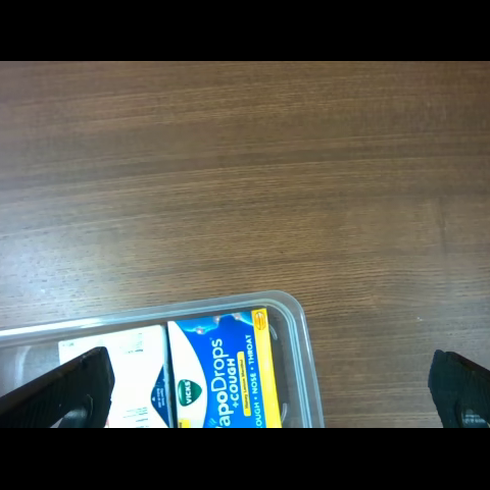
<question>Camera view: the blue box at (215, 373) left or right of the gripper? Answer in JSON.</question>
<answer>{"answer": "left"}</answer>
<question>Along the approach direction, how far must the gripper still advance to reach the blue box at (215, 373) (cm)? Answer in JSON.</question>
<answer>{"answer_cm": 11.9}</answer>
